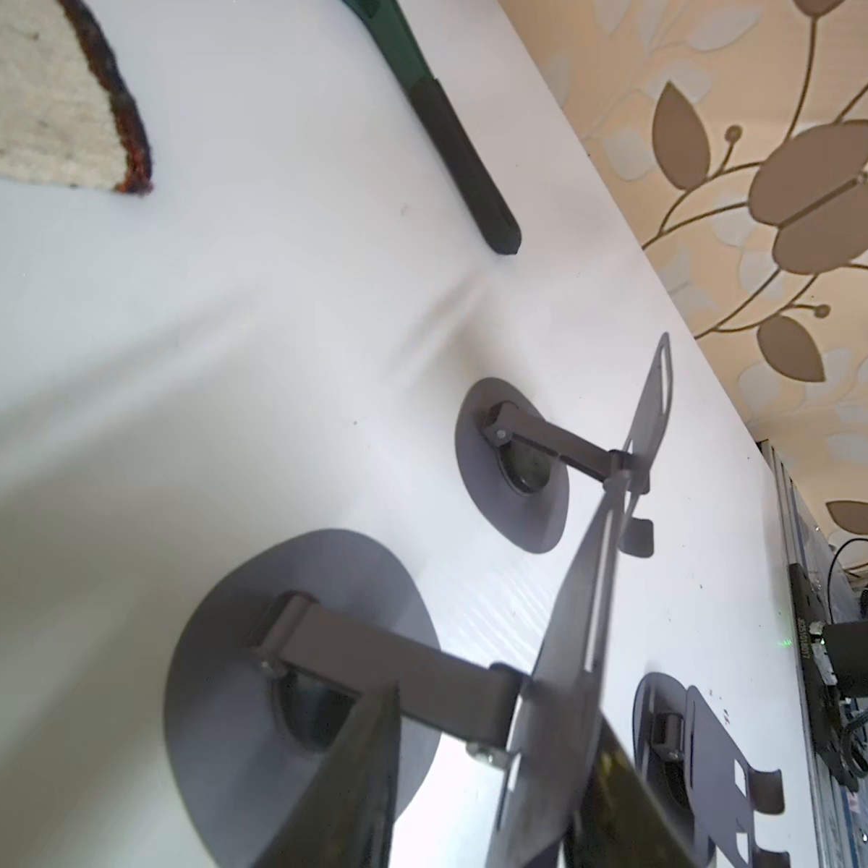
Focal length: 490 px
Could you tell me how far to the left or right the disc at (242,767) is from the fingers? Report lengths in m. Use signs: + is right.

-0.060

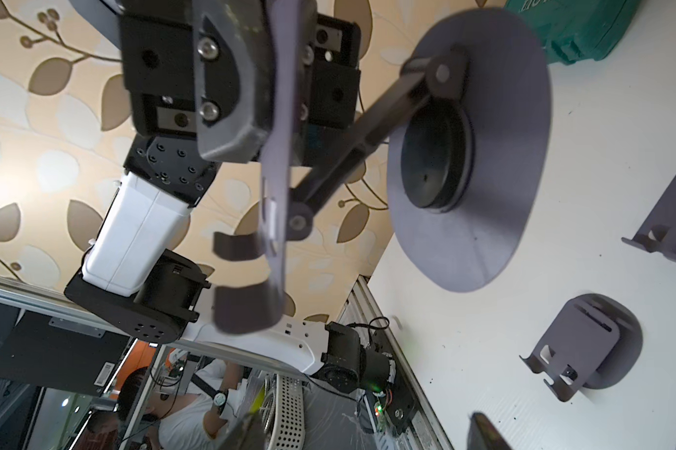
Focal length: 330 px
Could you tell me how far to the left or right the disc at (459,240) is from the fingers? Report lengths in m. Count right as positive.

0.030

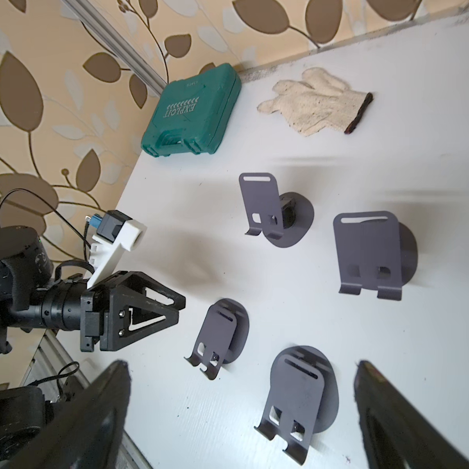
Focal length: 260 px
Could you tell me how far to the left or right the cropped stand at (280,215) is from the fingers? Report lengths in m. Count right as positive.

0.049

